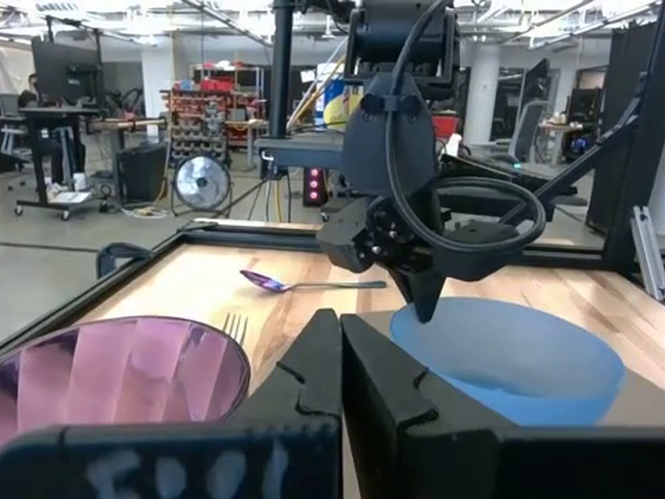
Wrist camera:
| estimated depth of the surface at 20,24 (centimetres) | 350 |
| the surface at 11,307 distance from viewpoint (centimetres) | 202 |
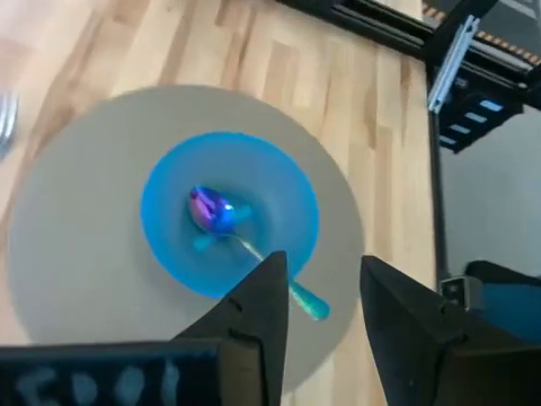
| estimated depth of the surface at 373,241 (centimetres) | 47 |
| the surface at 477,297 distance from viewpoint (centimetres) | 41 |
